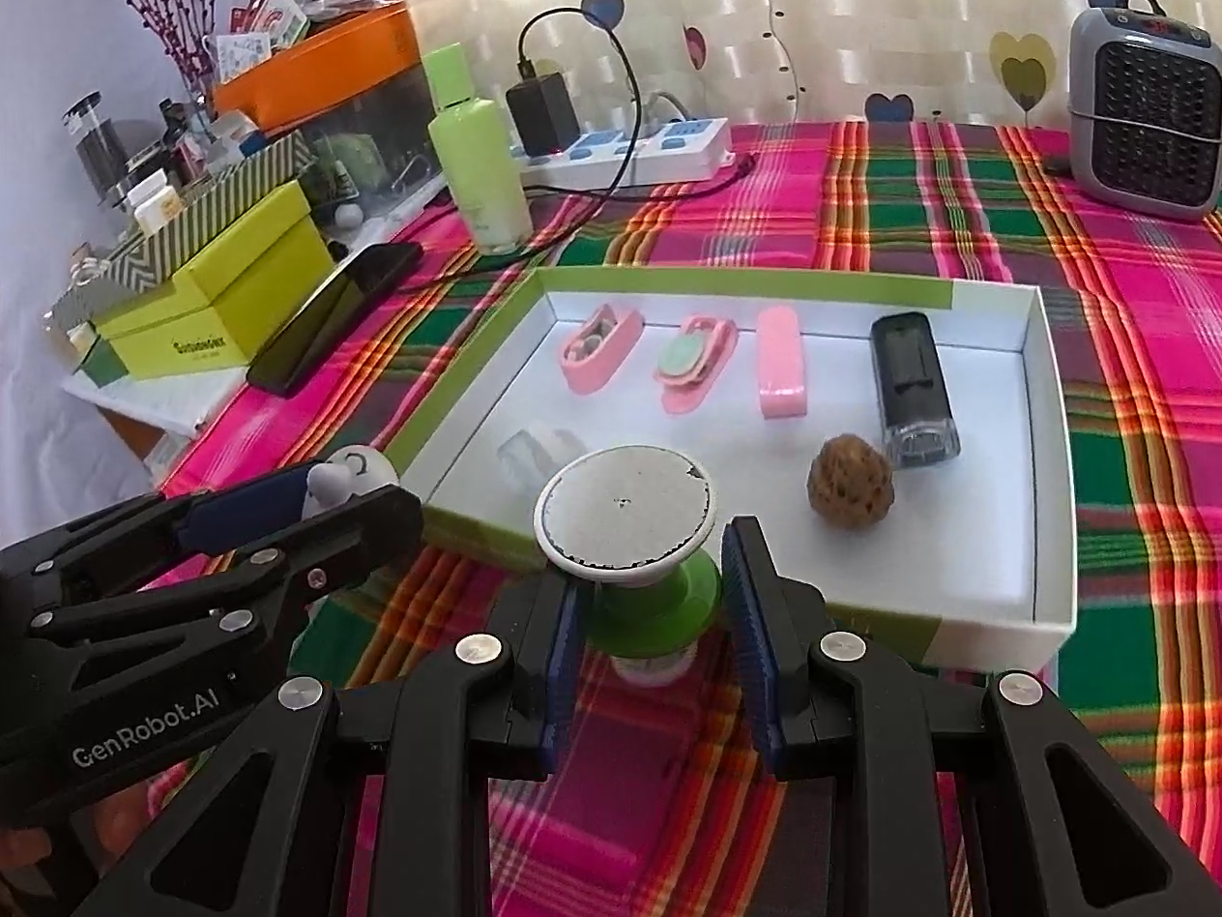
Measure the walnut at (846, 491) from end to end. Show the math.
Actual span ≈ 2.7 cm
Opposite edges: (827, 521), (875, 448)
Span in the image = √((875 − 827)² + (521 − 448)²) = 87 px
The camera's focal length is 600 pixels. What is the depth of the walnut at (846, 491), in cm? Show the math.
Depth = focal length × actual span / span in the image = 600 × 2.7 / 87 = 18.6 cm
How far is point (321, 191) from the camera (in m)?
0.574
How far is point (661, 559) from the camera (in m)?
0.097
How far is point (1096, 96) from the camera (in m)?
0.253
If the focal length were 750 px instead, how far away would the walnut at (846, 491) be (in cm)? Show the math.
Depth = focal length × actual span / span in the image = 750 × 2.7 / 87 = 23.3 cm
